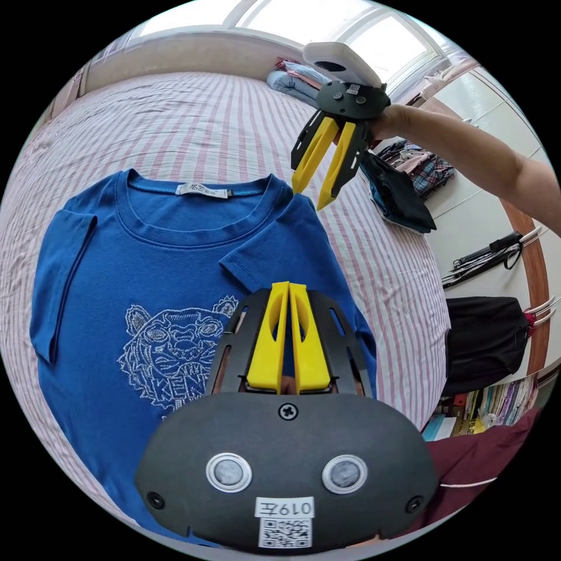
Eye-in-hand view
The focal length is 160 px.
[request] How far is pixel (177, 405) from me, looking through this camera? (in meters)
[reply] Roughly 0.219 meters from the viewpoint.
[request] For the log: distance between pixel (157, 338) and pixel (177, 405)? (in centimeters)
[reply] Around 13.4 centimeters, point to point.
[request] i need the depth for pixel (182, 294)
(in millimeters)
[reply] Its depth is about 297 millimeters.
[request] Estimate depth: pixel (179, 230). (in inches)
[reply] Pixel (179, 230) sits about 13.1 inches away.
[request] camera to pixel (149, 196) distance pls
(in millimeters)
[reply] 312 millimeters or so.
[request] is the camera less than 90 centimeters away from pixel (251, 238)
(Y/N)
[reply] Y
